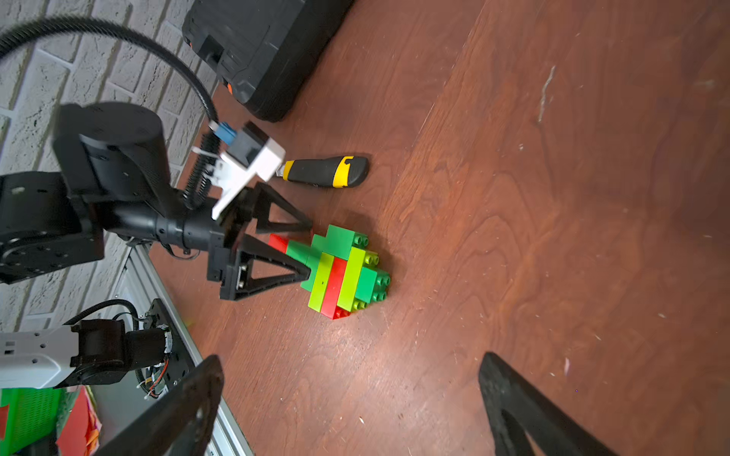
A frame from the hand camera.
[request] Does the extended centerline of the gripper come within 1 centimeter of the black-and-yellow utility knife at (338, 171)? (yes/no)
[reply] No
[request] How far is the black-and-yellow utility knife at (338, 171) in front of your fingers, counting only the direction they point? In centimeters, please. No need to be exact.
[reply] Moving straight along its axis, the tool tip reaches the level of the black-and-yellow utility knife at (338, 171) after 26 centimeters.
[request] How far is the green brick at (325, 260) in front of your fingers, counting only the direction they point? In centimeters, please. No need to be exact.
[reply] In the gripper's forward direction, the gap from the tips to the green brick at (325, 260) measures 19 centimeters.
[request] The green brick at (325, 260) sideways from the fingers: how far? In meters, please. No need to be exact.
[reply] The left/right displacement of the green brick at (325, 260) relative to the tool tip is 0.03 meters left.
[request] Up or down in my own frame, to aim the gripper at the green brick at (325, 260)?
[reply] In the gripper frame, the vertical direction toward the green brick at (325, 260) is down.
